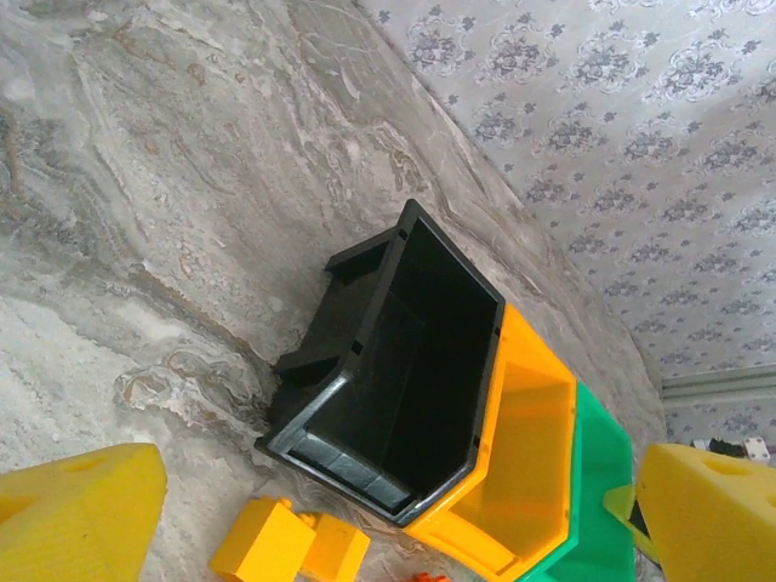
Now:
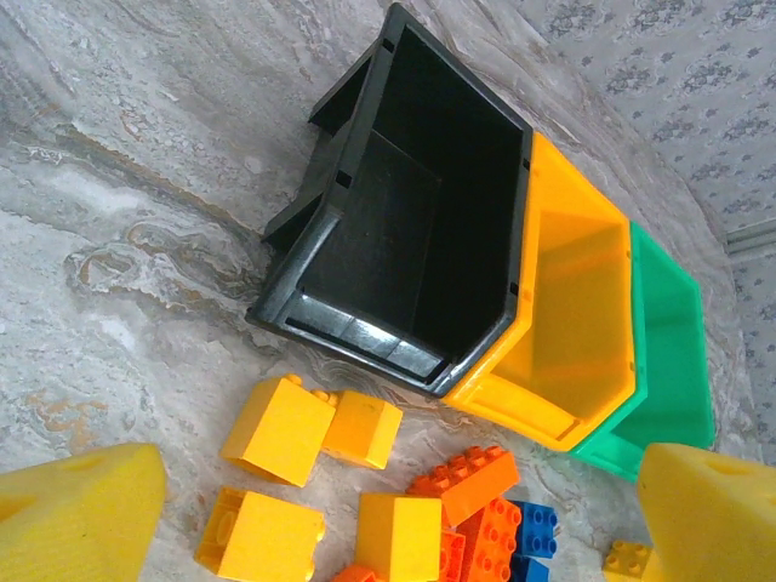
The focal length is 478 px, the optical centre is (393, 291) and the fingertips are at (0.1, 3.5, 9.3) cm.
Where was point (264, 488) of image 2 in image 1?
out of view
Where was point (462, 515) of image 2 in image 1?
out of view
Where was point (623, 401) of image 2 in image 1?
[556, 546]
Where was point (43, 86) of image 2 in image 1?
[126, 232]
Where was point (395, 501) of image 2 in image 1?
out of view
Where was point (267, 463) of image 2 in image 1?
[254, 581]
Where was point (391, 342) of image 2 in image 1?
[369, 476]
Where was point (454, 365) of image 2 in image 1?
[418, 501]
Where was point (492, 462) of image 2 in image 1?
out of view
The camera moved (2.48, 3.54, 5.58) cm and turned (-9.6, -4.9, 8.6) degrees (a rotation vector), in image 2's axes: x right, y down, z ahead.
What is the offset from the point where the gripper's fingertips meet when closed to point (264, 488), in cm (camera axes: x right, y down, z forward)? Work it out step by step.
Match in image 1: out of view, so can't triangulate
Depth by eye ≈ 22.8 cm
Right of the camera = (x - centre x) · depth / focal length = (264 - 393) · 22.8 / 478 = -6.2 cm
Down from the camera = (y - centre y) · depth / focal length = (488 - 291) · 22.8 / 478 = 9.4 cm
From the fingertips = (right, down, depth) - fingertips = (-6.2, 9.4, 22.8) - (0.1, 3.5, 9.3) = (-6.3, 5.9, 13.5) cm
Would closing now pinch that exact spot? no
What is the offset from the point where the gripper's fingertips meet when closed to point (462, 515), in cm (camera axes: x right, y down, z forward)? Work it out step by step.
Match in image 1: out of view, so can't triangulate
Depth by eye ≈ 25.8 cm
Right of the camera = (x - centre x) · depth / focal length = (462 - 393) · 25.8 / 478 = 3.7 cm
Down from the camera = (y - centre y) · depth / focal length = (515 - 291) · 25.8 / 478 = 12.1 cm
From the fingertips = (right, down, depth) - fingertips = (3.7, 12.1, 25.8) - (0.1, 3.5, 9.3) = (3.6, 8.6, 16.5) cm
Would closing now pinch that exact spot? no
